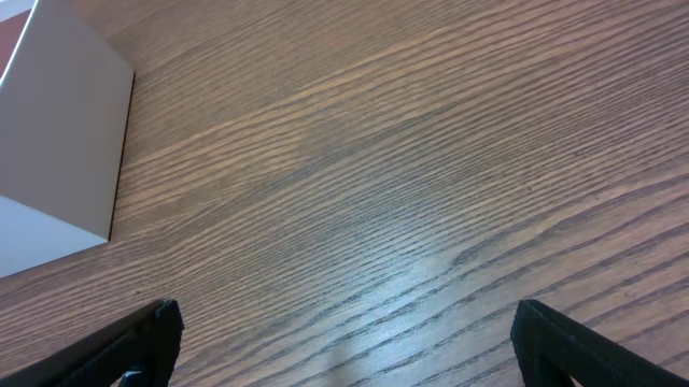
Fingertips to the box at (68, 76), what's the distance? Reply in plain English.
The gap between the jaw tips and the box at (68, 76) is about 11.1 in.
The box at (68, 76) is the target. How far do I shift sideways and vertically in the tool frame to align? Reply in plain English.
The in-plane displacement from the gripper axis to the box at (68, 76) amounts to 7.9 in left and 1.7 in up.
